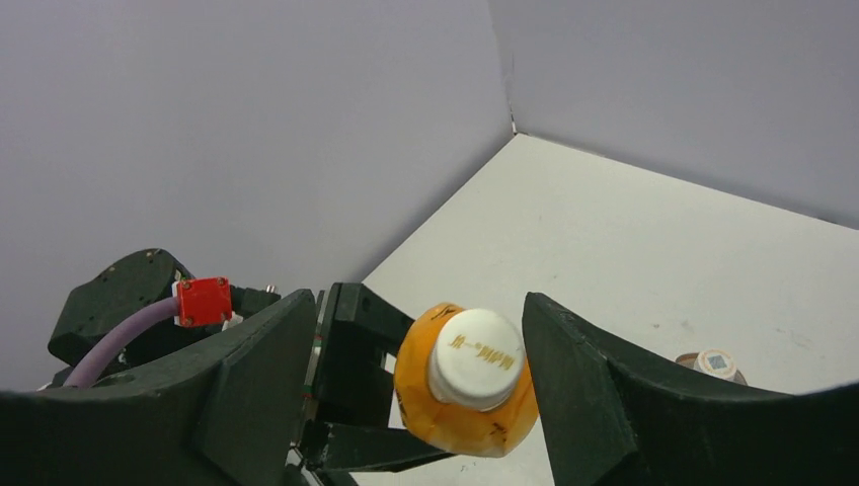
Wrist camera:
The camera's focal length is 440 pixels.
**Say whether the orange bottle is less than 0.6 inches from the pincer tips.**
Nope.

